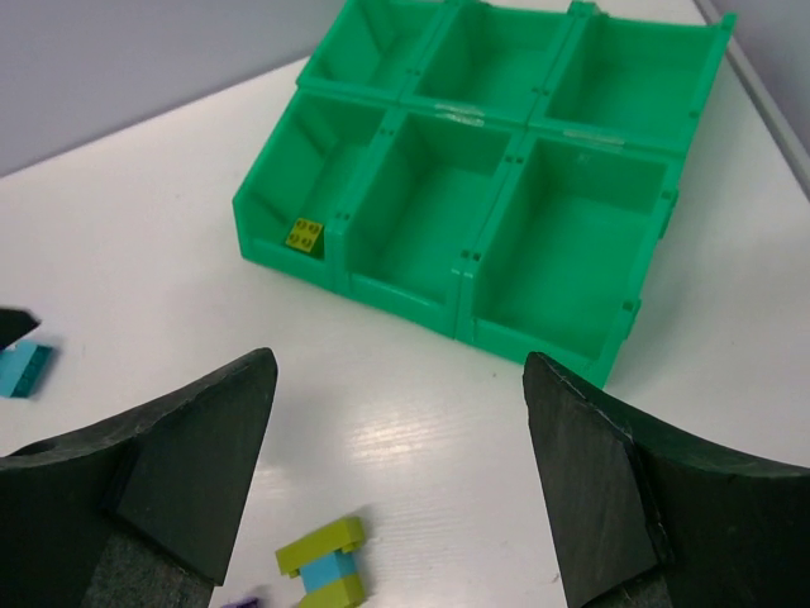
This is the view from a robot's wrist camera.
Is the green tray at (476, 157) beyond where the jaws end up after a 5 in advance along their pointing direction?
yes

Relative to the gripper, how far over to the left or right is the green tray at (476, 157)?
6.0 cm right

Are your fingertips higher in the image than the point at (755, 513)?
yes

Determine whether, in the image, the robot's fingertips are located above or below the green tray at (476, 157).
below

